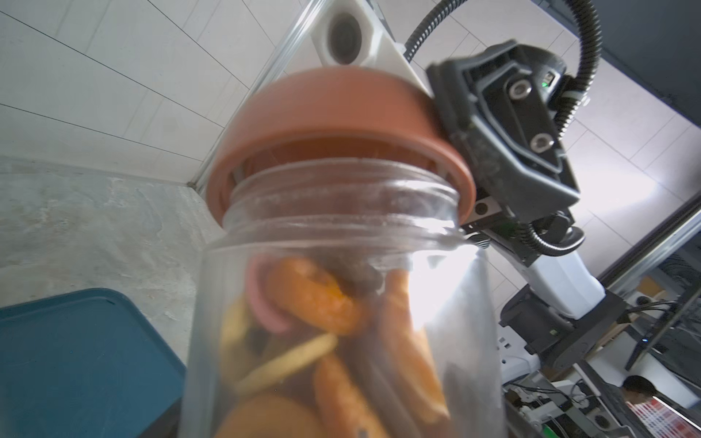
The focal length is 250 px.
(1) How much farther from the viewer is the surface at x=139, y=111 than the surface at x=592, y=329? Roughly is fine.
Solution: The surface at x=139, y=111 is 202 millimetres farther back.
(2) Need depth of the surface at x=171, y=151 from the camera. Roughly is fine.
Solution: 642 millimetres.
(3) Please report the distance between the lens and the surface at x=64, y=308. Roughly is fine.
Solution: It's about 291 millimetres away.
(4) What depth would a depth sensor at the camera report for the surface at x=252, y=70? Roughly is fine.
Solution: Its depth is about 677 millimetres.
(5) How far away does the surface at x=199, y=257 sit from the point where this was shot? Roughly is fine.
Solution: That's 529 millimetres.
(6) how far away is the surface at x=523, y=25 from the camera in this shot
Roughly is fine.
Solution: 611 millimetres from the camera.
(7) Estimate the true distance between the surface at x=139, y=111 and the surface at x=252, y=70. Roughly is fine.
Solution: About 298 millimetres apart.
